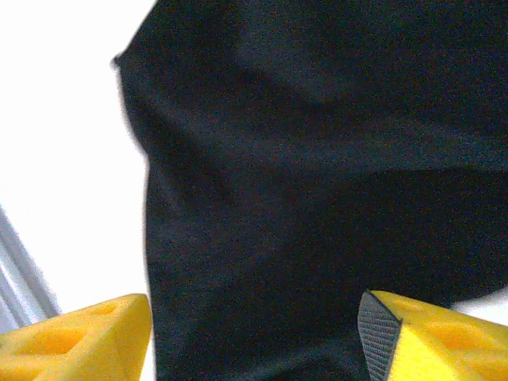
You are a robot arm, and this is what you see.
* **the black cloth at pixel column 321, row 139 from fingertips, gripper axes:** right 1in, up 1in and forward 3in
